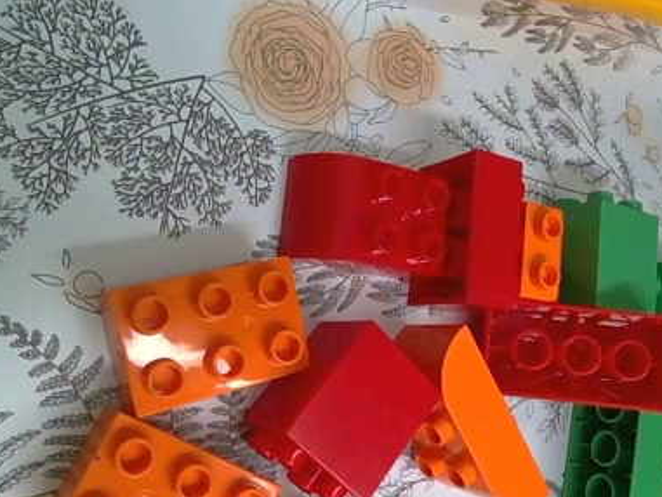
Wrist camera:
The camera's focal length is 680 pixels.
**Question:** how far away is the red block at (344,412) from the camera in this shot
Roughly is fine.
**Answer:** It's 18cm away.

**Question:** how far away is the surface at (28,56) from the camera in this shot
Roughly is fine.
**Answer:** It's 18cm away.

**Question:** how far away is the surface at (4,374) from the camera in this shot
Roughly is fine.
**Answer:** It's 17cm away.

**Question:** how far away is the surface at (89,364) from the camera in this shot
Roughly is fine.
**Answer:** It's 18cm away.

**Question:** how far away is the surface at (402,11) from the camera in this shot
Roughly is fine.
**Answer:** It's 24cm away.

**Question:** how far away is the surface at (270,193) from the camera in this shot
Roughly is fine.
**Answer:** It's 21cm away.

